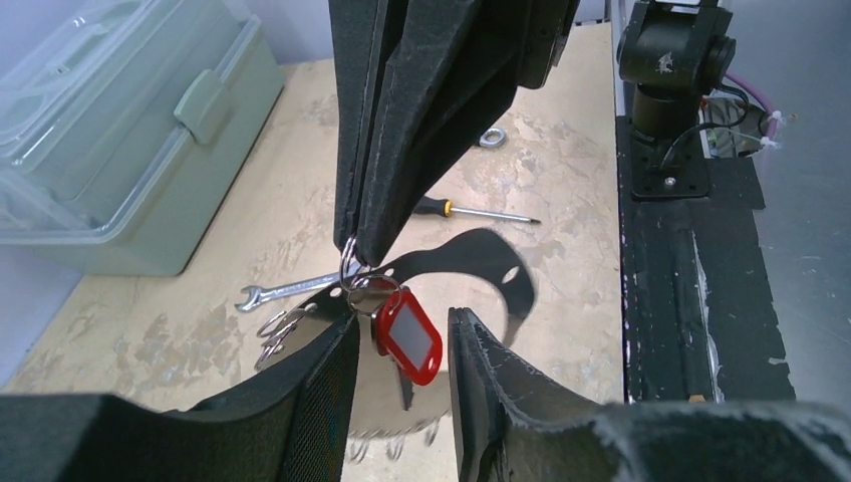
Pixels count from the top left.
[request] Which way to the small spanner at (261, 295) from the tool tip, left or right?
[reply] left
[request] How deep is the screwdriver at (442, 205) relative to the fingertips, in the gripper's pointing direction?
[reply] roughly 274 millimetres
[request] Depth estimate for the red tag at (405, 331), please.
[reply] roughly 148 millimetres
[request] What is the forward (approach-axis) distance from the jaw tips to the small spanner at (261, 295)?
[reply] roughly 207 millimetres
